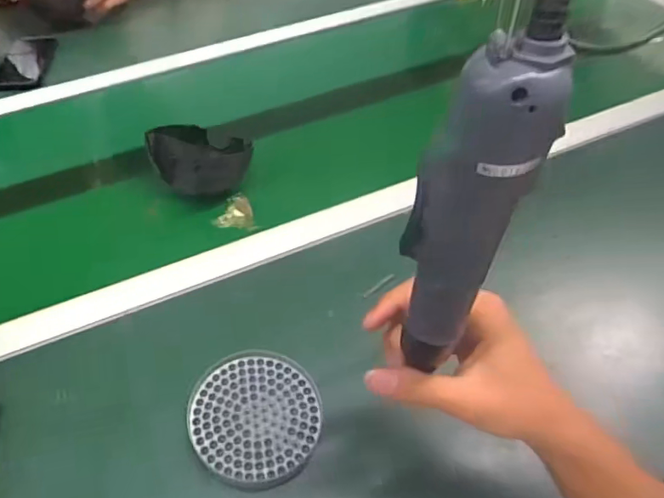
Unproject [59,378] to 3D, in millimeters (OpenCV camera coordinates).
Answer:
(-253, 121, 434)

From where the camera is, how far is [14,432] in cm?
40.3

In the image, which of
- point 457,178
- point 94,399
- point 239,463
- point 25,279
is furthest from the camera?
point 25,279

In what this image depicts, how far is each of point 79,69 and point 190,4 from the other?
13.97 inches

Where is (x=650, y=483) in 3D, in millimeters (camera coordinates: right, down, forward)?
(197, 148, 343)

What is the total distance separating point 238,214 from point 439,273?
0.386 meters

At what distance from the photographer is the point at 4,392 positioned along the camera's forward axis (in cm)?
41.1

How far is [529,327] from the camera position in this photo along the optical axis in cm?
86.6

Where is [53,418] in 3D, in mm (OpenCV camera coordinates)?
(-253, 154, 423)

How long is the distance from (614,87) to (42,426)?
1.495m

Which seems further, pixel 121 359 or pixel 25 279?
pixel 25 279

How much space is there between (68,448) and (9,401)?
6.7 cm

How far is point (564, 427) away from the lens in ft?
1.110

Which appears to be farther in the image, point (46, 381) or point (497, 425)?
point (46, 381)

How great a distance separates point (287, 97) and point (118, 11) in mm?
455

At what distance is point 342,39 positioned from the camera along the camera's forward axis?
2.506ft

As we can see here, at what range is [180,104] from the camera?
86.5 cm

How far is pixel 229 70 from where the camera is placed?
32.77 inches

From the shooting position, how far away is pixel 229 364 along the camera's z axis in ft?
1.496

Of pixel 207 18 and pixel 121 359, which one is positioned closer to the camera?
pixel 121 359

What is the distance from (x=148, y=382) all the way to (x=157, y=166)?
0.261m

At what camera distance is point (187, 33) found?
111.3 centimetres

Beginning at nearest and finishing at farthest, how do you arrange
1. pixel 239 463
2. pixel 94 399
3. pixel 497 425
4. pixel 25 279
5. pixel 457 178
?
pixel 457 178
pixel 497 425
pixel 239 463
pixel 94 399
pixel 25 279
